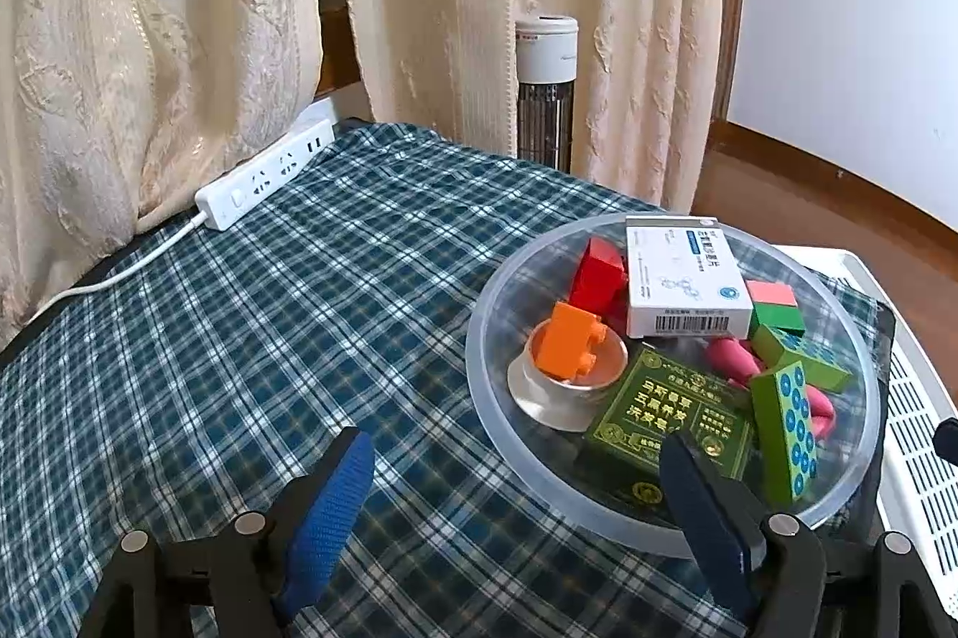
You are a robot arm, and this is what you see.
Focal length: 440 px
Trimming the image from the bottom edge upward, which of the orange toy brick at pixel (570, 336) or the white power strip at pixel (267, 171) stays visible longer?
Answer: the white power strip
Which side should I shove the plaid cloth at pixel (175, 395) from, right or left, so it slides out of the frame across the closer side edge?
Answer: right
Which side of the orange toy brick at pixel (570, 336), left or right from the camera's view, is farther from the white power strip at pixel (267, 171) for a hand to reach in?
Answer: right
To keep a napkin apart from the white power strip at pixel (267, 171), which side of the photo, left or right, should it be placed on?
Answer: right
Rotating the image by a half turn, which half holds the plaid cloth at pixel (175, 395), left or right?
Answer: right
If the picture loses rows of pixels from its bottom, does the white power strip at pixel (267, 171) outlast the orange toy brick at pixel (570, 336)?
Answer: yes
